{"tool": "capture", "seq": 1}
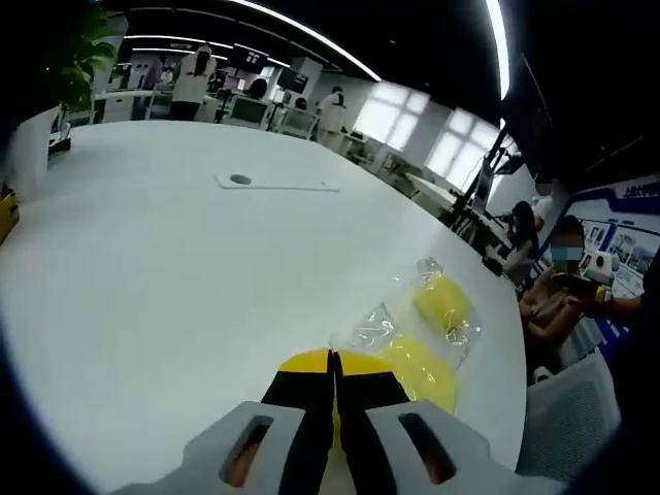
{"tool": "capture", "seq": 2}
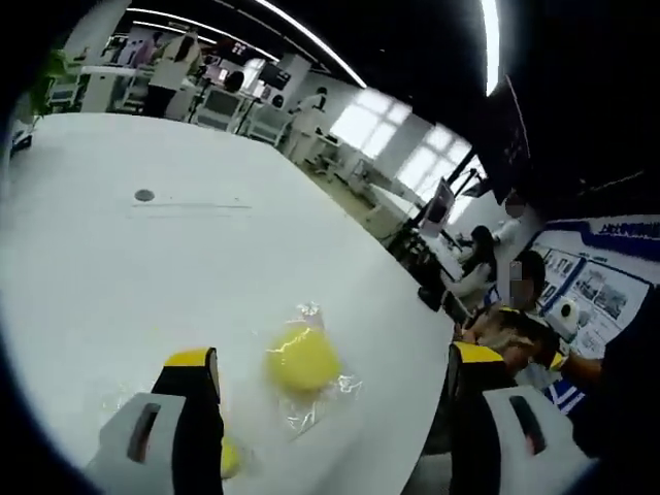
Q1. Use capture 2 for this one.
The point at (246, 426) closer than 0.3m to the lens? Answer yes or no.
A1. yes

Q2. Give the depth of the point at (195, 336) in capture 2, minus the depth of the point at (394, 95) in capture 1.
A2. -4.12m

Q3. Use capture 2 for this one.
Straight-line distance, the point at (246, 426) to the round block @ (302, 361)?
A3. about 0.09m

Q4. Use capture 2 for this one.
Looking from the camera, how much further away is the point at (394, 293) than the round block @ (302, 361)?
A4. about 0.34m

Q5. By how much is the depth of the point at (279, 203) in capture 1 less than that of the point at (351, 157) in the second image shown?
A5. 4.44m

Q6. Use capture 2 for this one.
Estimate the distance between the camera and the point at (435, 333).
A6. about 0.51m

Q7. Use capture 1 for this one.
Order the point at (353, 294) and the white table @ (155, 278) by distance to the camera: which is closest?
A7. the white table @ (155, 278)

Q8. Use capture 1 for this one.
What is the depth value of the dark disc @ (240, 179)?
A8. about 0.34m

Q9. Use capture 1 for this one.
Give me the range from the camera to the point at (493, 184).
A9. about 3.37m

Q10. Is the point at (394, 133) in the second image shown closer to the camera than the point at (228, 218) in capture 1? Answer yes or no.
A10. no

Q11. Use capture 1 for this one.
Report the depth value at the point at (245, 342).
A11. about 0.14m

